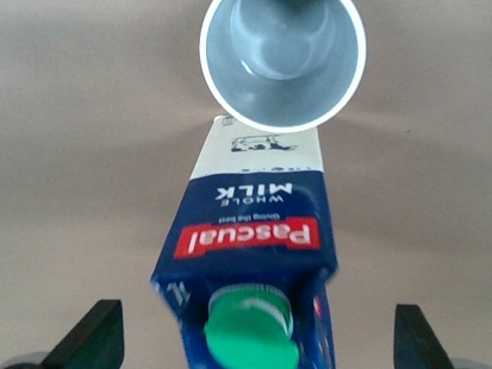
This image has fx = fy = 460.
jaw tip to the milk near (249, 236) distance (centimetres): 3
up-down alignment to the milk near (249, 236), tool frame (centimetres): 3 up
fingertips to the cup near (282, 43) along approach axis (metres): 0.16
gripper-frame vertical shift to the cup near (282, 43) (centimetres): 12 up
